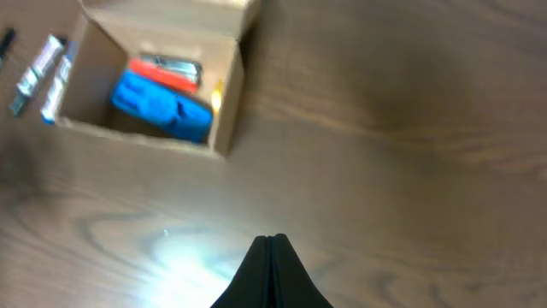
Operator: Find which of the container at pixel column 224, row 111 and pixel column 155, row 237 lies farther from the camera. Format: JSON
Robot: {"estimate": "pixel column 155, row 237"}
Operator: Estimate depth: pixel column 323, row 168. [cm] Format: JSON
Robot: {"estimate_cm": 40.8}
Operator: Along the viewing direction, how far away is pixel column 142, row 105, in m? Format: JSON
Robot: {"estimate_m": 0.394}
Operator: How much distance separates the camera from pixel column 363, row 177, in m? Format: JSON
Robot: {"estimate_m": 0.407}
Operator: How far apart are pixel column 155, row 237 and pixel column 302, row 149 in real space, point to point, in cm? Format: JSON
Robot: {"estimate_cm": 24.7}
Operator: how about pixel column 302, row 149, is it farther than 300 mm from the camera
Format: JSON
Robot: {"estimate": true}
